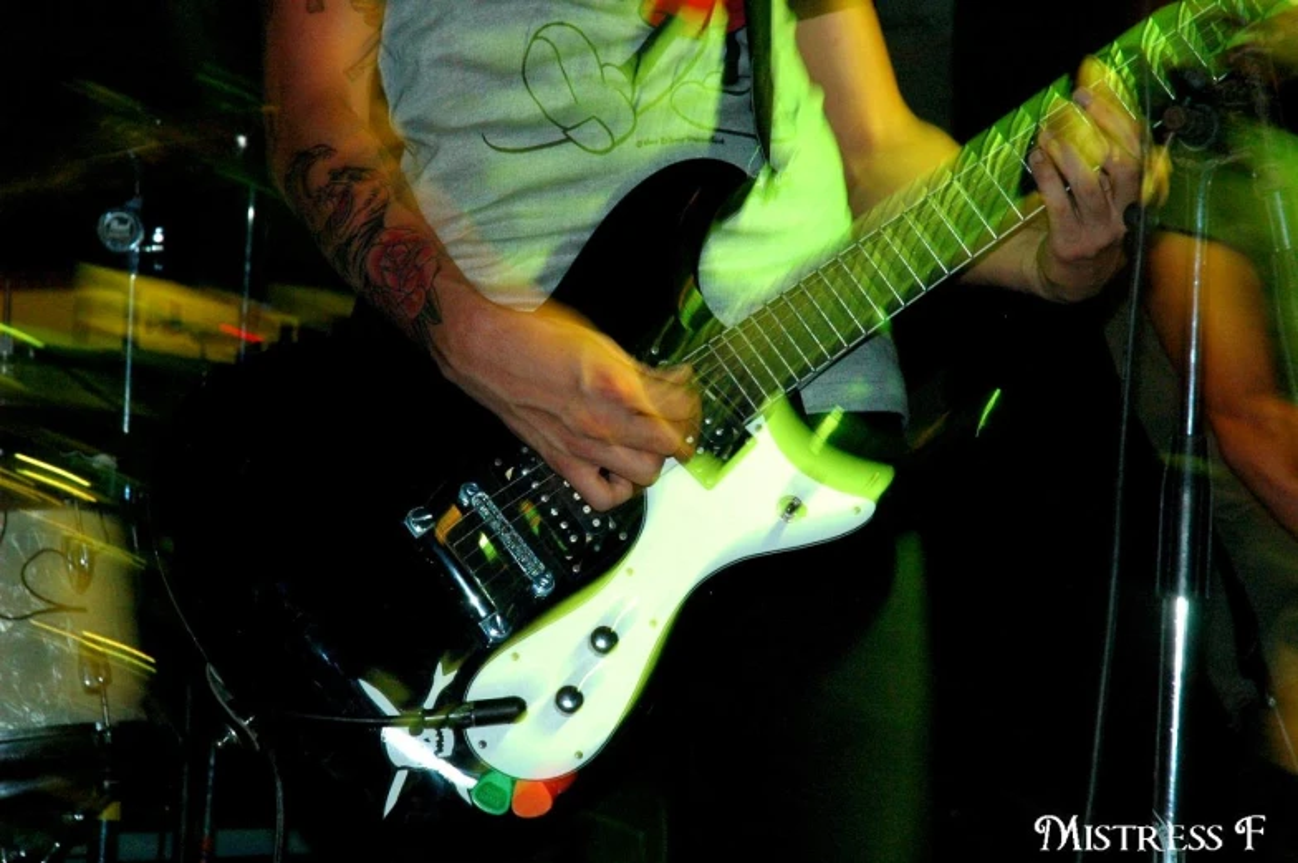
quick q: the metal stand @ (1184, 547) under 300 cm from the cam?
1: No
2: Yes
2
Please identify which of the surface at (1275, 441) and the surface at (234, 658) is nearest the camera.
1: the surface at (234, 658)
2: the surface at (1275, 441)
1
How far away from the viewer does the surface at (957, 178) sit?
1: 209 cm
2: 335 cm
1
Let me know the depth of the surface at (1177, 511).
1: 89 cm
2: 180 cm
2
What's the as-the-crow-flies distance from the metal stand @ (1184, 547) to the surface at (234, 658)?
1: 94 cm
2: 55 cm
3: 162 cm
1
